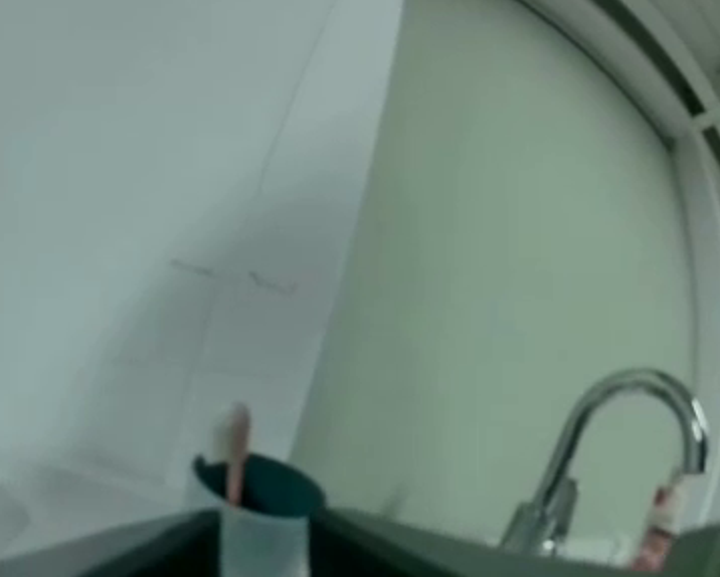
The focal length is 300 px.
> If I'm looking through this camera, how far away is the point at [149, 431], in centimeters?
Around 18.4cm.
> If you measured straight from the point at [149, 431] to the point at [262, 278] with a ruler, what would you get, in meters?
Around 0.162m.
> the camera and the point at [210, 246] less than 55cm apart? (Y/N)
Y
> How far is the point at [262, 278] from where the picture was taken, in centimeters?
The camera is 24.7cm from the point at [262, 278].
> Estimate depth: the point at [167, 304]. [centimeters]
The depth is 21.5cm.
